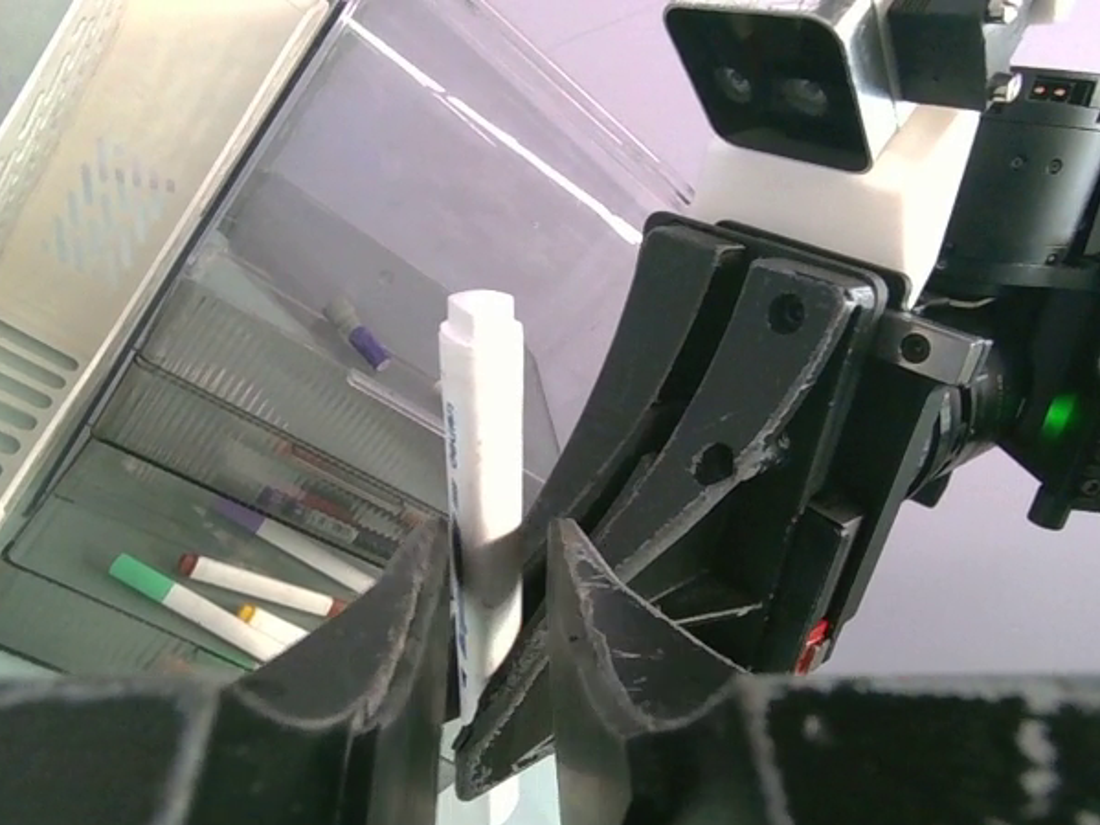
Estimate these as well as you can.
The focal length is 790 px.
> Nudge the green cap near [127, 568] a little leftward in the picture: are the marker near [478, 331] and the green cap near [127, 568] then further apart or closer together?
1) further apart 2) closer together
1
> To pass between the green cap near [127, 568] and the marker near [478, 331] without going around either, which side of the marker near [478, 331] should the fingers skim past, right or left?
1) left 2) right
1
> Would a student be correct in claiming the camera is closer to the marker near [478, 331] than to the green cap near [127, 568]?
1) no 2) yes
2
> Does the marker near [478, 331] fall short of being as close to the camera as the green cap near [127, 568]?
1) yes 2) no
2
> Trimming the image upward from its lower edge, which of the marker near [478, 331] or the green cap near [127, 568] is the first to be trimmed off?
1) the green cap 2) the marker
1
